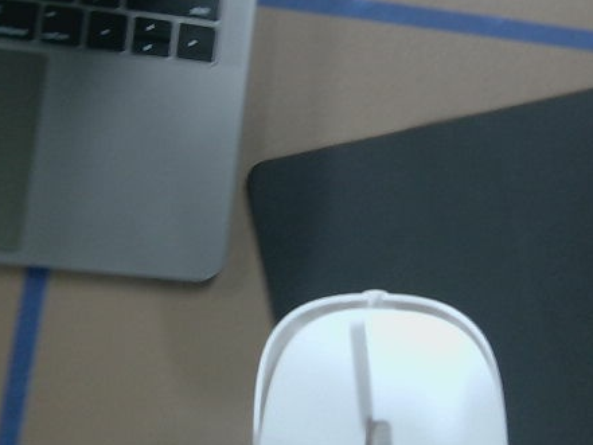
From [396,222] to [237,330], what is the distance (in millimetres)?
86

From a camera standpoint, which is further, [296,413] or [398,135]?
[398,135]

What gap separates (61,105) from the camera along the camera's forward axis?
0.272m

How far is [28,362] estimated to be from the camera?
0.907 ft

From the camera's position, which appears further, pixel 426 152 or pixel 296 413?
pixel 426 152

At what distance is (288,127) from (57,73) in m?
0.102

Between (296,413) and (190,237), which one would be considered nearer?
(296,413)

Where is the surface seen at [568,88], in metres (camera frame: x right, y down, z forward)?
(0.130, -0.064, 0.290)

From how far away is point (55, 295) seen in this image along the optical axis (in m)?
0.278

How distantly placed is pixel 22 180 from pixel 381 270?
161 mm

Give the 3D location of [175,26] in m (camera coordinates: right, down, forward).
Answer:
(-0.053, -0.087, 0.275)

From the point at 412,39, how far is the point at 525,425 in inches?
7.33

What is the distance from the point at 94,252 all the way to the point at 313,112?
114mm

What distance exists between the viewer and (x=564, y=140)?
0.289m

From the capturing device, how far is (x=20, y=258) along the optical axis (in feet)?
0.891

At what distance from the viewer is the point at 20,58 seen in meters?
0.271

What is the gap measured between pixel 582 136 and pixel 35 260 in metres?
0.254

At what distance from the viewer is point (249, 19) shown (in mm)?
277

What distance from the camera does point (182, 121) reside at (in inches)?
10.79

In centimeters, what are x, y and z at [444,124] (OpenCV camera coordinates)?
(6.9, -4.6, 28.7)

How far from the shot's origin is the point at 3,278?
0.908 feet
